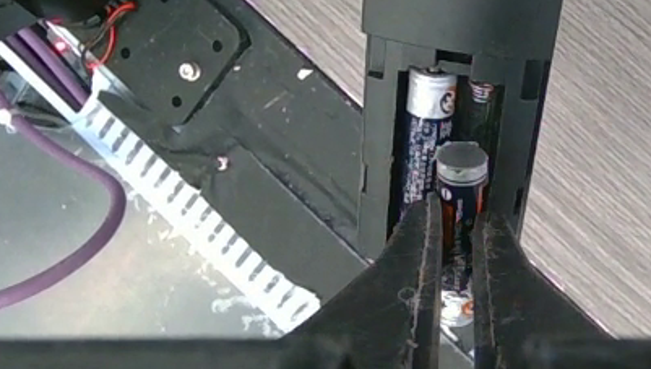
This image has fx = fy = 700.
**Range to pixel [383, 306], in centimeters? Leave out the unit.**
9.0

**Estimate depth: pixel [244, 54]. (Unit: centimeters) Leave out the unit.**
39.4

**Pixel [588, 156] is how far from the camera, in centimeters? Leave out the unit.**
33.1

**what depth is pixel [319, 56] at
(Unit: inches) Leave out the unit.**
14.9

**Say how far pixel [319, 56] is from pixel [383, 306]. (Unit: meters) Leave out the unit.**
0.299

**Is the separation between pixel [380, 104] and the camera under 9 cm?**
nope

